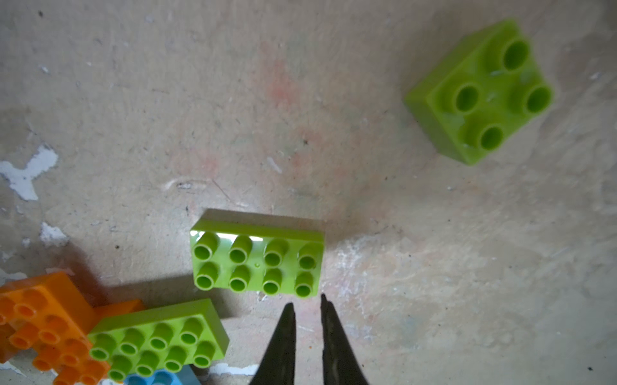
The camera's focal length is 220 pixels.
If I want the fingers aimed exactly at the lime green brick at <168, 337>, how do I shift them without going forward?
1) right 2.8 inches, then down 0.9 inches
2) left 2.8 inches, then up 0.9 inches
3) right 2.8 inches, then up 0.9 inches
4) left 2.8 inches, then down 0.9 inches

4)

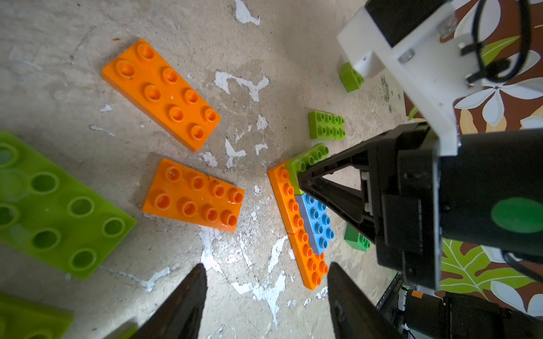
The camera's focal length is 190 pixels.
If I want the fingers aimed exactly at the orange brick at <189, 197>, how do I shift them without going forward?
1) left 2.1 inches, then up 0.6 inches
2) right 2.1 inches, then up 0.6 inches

1)

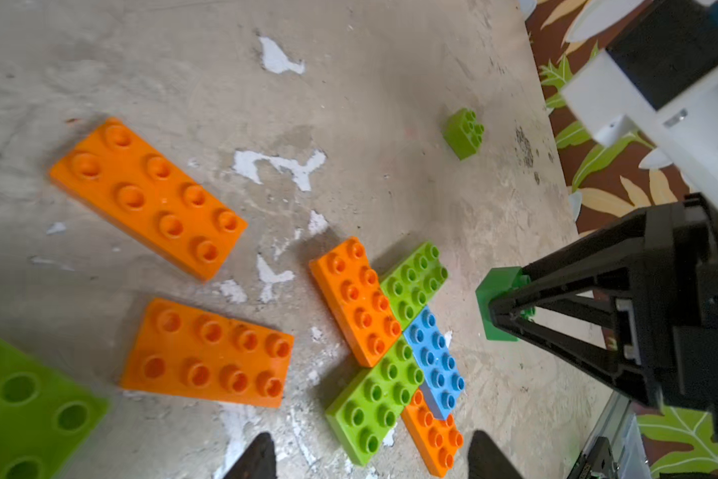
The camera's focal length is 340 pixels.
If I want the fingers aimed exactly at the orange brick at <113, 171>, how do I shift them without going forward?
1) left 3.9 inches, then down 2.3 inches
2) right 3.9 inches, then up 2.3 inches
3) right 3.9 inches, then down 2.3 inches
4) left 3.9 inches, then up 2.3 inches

4)

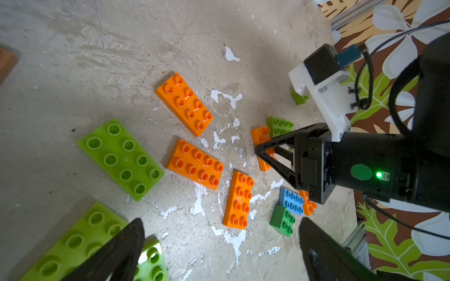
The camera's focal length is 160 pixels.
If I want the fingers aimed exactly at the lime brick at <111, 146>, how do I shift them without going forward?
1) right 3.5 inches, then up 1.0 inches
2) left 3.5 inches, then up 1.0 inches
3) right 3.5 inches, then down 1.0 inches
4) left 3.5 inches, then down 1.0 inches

2)

